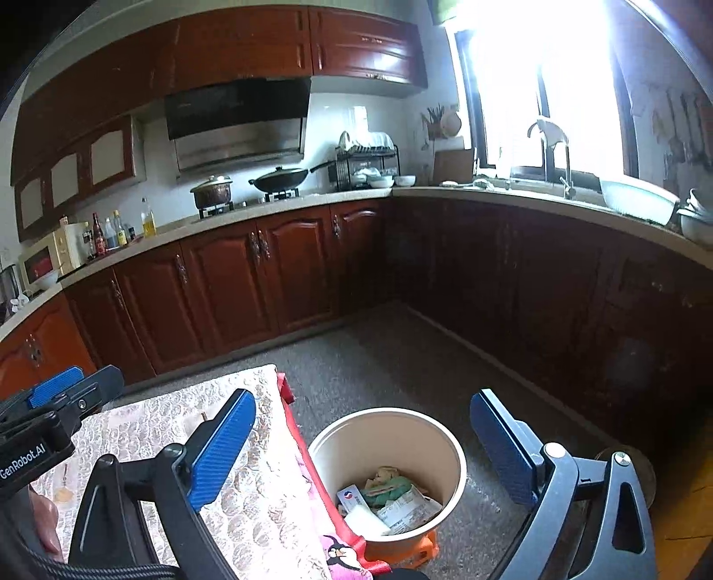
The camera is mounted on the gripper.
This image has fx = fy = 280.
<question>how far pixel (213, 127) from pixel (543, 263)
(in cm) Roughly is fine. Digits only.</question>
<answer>187</answer>
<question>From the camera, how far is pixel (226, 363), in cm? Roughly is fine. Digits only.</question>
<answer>146</answer>
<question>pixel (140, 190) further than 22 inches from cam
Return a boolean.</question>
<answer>True</answer>
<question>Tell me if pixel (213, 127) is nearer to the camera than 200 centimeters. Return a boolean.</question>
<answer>True</answer>
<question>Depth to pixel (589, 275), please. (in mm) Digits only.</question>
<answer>665</answer>
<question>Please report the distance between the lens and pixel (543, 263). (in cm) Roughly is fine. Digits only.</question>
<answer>83</answer>
